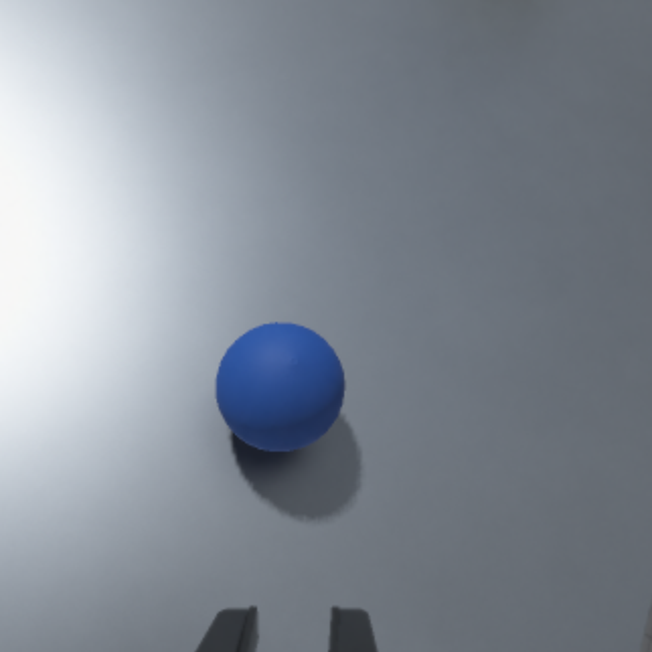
Query: What's the straight distance from pixel (345, 252) over to the ball located at (280, 387)? A rough figure will do.
Result: 88 mm
Query: How far into the scene is the ball located at (280, 387), counting from the camera? A rough figure will do.
Result: 192 mm
Query: What's the camera's distance to pixel (96, 529)? A rough figure will do.
Result: 200 mm
Query: From pixel (541, 148), how far is pixel (96, 529)? A rough figure will do.
Result: 249 mm
Query: Based on this photo, what's the distance between pixel (112, 375) and pixel (118, 484)? A rough figure will do.
Result: 35 mm
Query: please estimate depth for pixel (19, 280)
A rough figure will do.
Result: 227 mm
Query: I'd like the distance from the camera to pixel (345, 252). A rough figure will do.
Result: 264 mm
